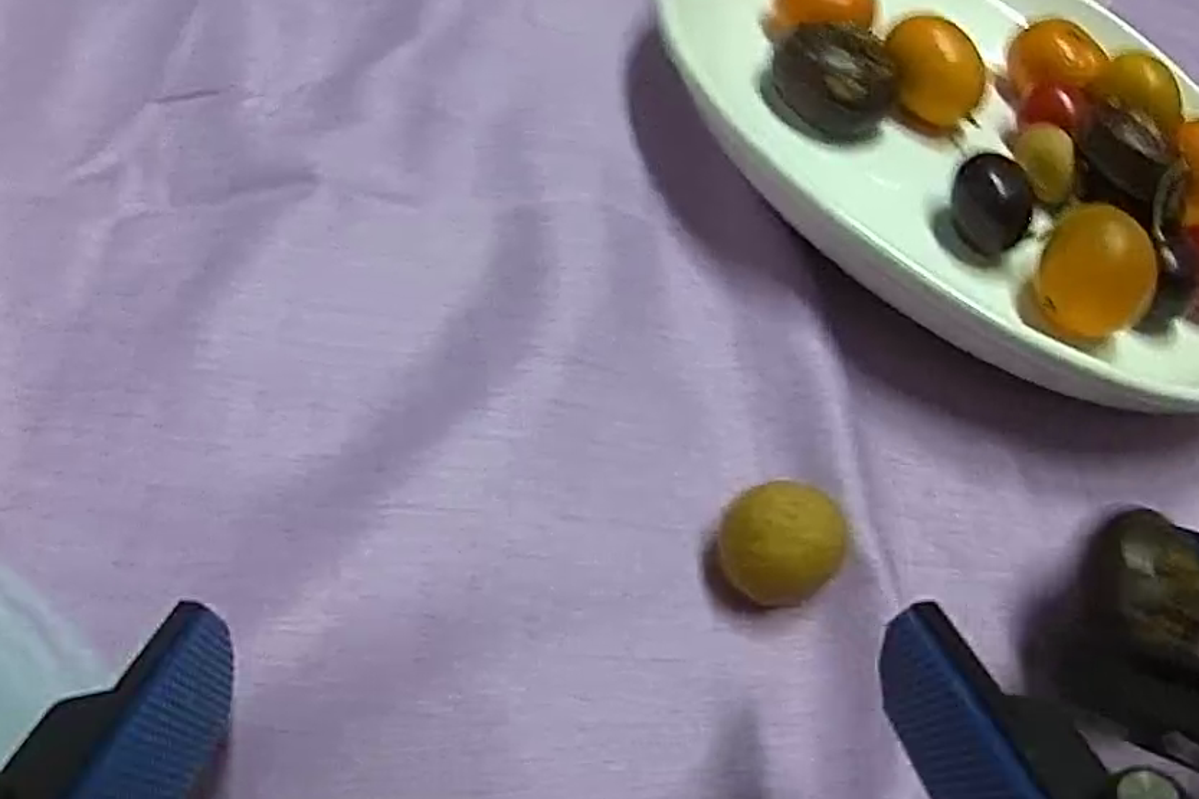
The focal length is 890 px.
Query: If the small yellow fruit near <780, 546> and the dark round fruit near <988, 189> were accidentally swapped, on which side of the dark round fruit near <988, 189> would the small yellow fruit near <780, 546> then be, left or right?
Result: Right
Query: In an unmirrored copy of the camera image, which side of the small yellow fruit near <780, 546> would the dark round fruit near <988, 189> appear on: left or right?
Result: Right
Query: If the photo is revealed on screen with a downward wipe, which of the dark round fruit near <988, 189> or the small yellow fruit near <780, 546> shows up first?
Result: The dark round fruit
